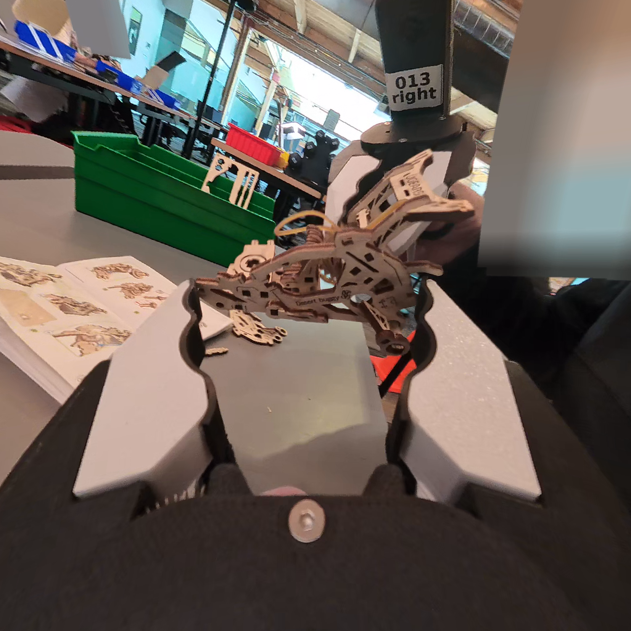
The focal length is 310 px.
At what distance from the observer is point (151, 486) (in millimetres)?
60

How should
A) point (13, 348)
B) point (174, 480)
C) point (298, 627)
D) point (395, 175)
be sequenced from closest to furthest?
point (298, 627)
point (174, 480)
point (395, 175)
point (13, 348)

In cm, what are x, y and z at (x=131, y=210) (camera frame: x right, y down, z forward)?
(-26.6, -15.3, 42.9)

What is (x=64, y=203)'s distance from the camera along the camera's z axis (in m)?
0.43

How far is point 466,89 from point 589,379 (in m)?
4.51

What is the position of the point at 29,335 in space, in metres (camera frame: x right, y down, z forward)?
(-0.197, 0.012, 0.207)

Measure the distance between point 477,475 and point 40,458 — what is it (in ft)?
0.28

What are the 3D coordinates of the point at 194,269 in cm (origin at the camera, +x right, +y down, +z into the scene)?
(-17.7, -7.0, 44.1)

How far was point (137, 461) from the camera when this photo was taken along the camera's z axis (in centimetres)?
6.1

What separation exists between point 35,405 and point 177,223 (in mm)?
323

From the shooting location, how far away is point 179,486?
2.62 inches

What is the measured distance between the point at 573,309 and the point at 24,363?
50.4 centimetres

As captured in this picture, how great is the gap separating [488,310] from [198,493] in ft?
1.13

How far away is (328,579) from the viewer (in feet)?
0.14

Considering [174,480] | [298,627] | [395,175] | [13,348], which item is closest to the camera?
[298,627]

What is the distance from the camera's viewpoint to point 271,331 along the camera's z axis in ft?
1.23

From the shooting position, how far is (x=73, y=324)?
23.5cm

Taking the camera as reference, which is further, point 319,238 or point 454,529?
point 319,238

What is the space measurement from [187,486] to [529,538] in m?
0.07

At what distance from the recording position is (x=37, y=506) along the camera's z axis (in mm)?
54

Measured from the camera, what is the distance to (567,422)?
0.28m

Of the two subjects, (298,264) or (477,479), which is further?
(298,264)
